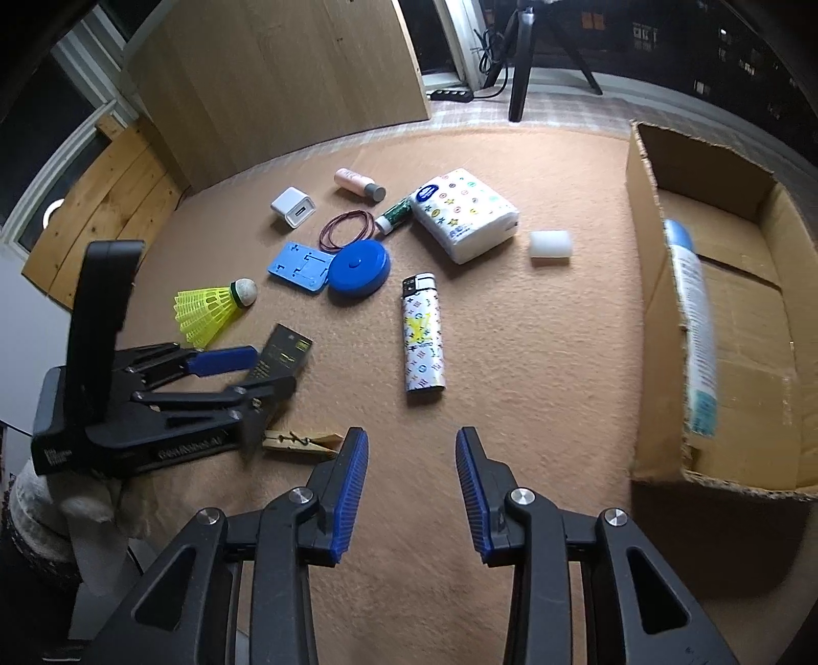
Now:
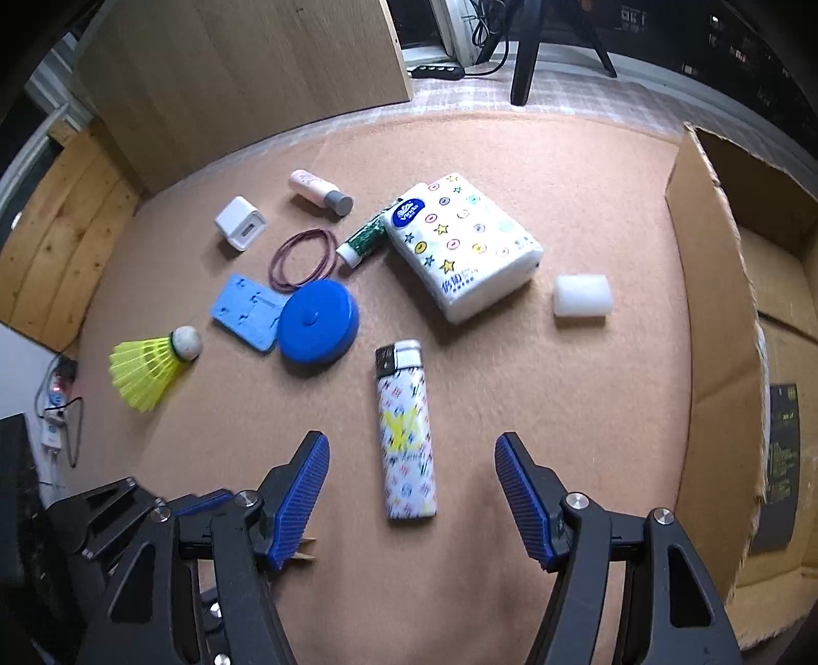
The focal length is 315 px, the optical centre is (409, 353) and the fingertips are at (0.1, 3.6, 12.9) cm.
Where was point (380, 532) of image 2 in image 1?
[399, 410]
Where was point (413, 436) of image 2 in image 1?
[428, 331]
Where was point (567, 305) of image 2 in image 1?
[539, 250]
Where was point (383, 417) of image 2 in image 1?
[406, 321]
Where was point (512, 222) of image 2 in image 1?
[498, 196]
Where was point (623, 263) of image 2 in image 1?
[585, 226]
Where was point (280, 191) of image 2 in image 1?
[325, 185]
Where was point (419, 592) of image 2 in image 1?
[429, 465]
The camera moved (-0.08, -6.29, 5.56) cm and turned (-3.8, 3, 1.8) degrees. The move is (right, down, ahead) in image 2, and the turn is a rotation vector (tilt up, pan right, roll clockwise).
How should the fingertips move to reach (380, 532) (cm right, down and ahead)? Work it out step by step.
In image 1: (399, 410)
Lens distortion: too large to triangulate
Estimated depth: about 13.5 cm
Right of the camera: about -1.4 cm
Down from the camera: about 8.6 cm
From the fingertips = (right, down, depth) - fingertips = (-1.4, 8.6, 13.5) - (0.1, 3.6, 12.9) = (-1.5, 5.0, 0.6) cm
If I closed now, would that point be between the fingertips? no
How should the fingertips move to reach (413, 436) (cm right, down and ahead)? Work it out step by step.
In image 1: (428, 331)
Lens distortion: small
With the camera's turn undone = (428, 331) rotated by (3.8, -3, -1.8) degrees = (411, 310)
Disparity in y = 310 - 436 = -126 px
Pixels from centre = 310 - 353 = -43 px
Depth = (focal length * move down - pixels from centre * move ahead) / disparity = (315 * (-6.29) - (-43) * 5.56) / (-126) = (-1981.35 - (-239.08)) / (-126) = -1742.27 / (-126) = 13.8 cm
Right of the camera = (x - centre x) * depth / focal length = (413 - 409) * 13.8 / 315 = 0.2 cm
Down from the camera = (y - centre y) * depth / focal length = (436 - 353) * 13.8 / 315 = 3.6 cm
From the fingertips = (right, down, depth) - fingertips = (0.2, 3.6, 13.8) - (0.1, 3.6, 12.9) = (0.1, 0.0, 0.9) cm
If I closed now, would that point be between the fingertips? maybe
